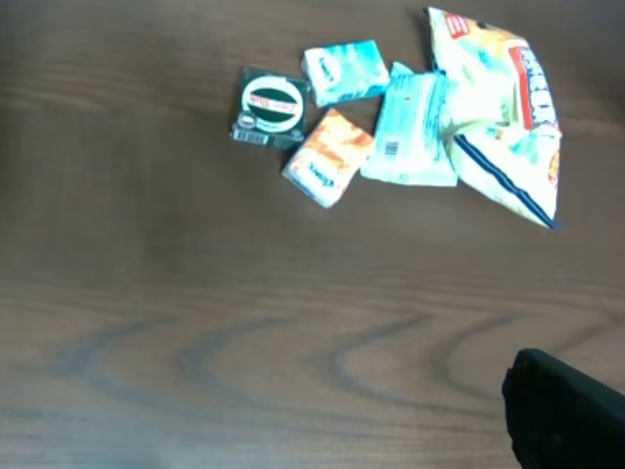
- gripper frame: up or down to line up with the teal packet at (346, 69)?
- Down
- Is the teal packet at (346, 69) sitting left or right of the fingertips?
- Right
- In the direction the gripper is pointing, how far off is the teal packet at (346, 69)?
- 42.4cm
